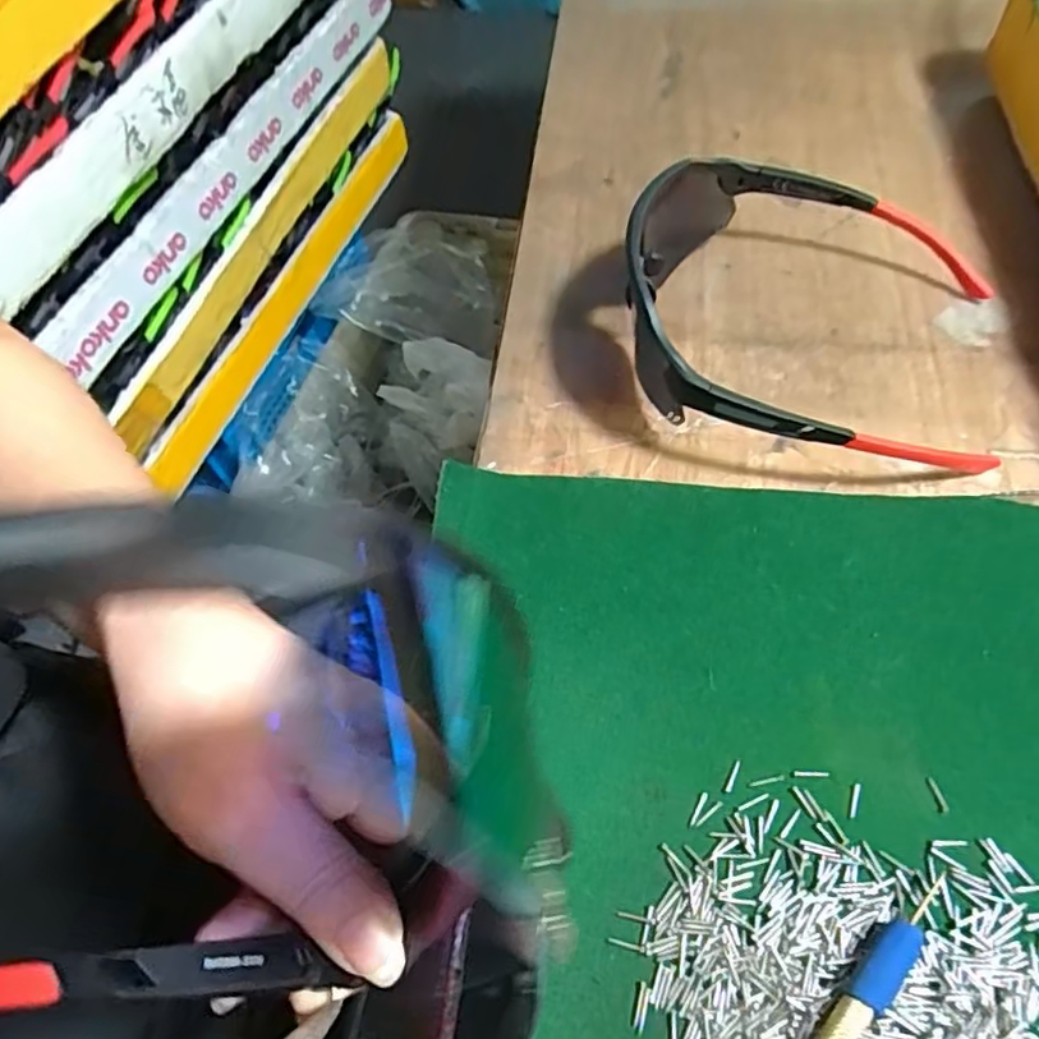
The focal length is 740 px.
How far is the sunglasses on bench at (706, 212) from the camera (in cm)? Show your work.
Opposite edges: (627, 297), (992, 297)
True span ≈ 16.5 cm
Span in the image = 992 - 627 = 365 px
Distance from the camera = focal length * true span / span in the image = 740 * 16.5 / 365 = 33.5 cm
